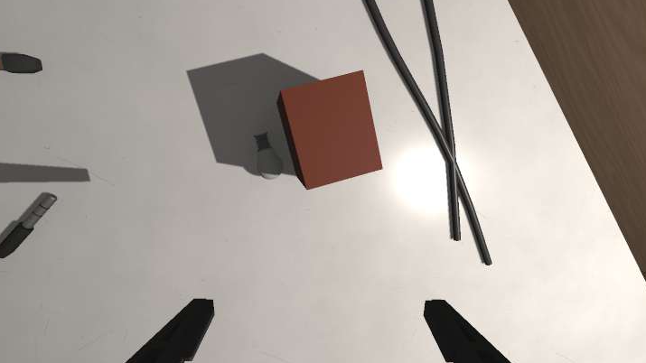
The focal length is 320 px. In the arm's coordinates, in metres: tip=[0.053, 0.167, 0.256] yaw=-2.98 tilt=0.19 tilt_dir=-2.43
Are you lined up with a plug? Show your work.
Plug: pixel (24, 228)
Going straight down, the gripper lands at: (286, 203)
Offset right in the image ≈ -0.186 m
Offset up in the image ≈ -0.009 m
Image right, in the arm's axes = (cos(yaw), sin(yaw)) = (cos(-2.98), sin(-2.98)) = (-0.987, -0.161)
Image up, in the arm's axes = (-sin(yaw), cos(yaw)) = (0.161, -0.987)
Move = offset right × image right + offset up × image up = -0.186 × (-0.987, -0.161) + (-0.009) × (0.161, -0.987) = (0.182, 0.039) m
New position = tip + move = (0.053, 0.167) + (0.182, 0.039) = (0.235, 0.206) m
Length of the move = √(0.182² + 0.039²) = 0.186 m
Lined up (within 0.02 m)? 0.186 ≥ 0.02, so no
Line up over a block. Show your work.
Block: pixel (330, 129)
Going straight down, the gripper lands at: (286, 203)
Offset right in the image ≈ 0.023 m
Offset up in the image ≈ 0.058 m
Image right, in the arm's axes = (cos(yaw), sin(yaw)) = (cos(-2.98), sin(-2.98)) = (-0.987, -0.161)
Image up, in the arm's axes = (-sin(yaw), cos(yaw)) = (0.161, -0.987)
Move = offset right × image right + offset up × image up = 0.023 × (-0.987, -0.161) + 0.058 × (0.161, -0.987) = (-0.013, -0.061) m
New position = tip + move = (0.053, 0.167) + (-0.013, -0.061) = (0.040, 0.106) m
Length of the move = √((-0.013)² + (-0.061)²) = 0.062 m
Lined up to begin with (within 0.02 m)? 0.062 ≥ 0.02, so no
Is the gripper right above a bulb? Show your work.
Bulb: pixel (267, 158)
Going straight down, the gripper lands at: (286, 203)
Offset right in the image ≈ -0.014 m
Offset up in the image ≈ 0.039 m
Image right, in the arm's axes = (cos(yaw), sin(yaw)) = (cos(-2.98), sin(-2.98)) = (-0.987, -0.161)
Image up, in the arm's axes = (-sin(yaw), cos(yaw)) = (0.161, -0.987)
Move = offset right × image right + offset up × image up = -0.014 × (-0.987, -0.161) + 0.039 × (0.161, -0.987) = (0.020, -0.036) m
New position = tip + move = (0.053, 0.167) + (0.020, -0.036) = (0.073, 0.131) m
Length of the move = √(0.020² + (-0.036)²) = 0.041 m
Lined up (within 0.02 m)? 0.041 ≥ 0.02, so no
